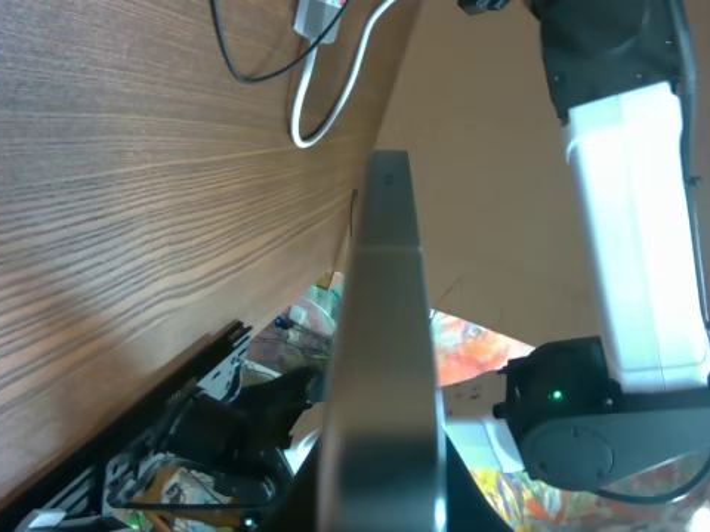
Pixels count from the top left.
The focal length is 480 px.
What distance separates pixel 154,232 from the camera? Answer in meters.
0.362

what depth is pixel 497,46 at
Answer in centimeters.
75.4

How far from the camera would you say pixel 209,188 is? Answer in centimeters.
40.7

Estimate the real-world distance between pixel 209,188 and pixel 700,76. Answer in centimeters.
72.6

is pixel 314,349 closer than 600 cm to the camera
yes

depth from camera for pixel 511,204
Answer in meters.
0.825

